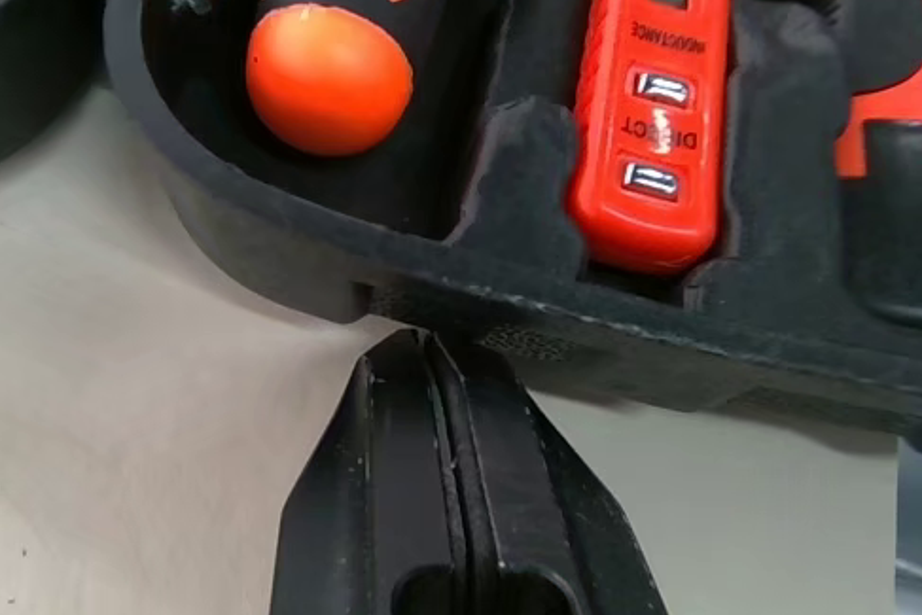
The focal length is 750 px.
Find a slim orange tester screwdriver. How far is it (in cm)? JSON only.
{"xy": [642, 197], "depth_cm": 8.4}
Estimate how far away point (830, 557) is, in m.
0.10
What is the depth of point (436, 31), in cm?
10.7
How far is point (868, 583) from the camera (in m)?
0.10
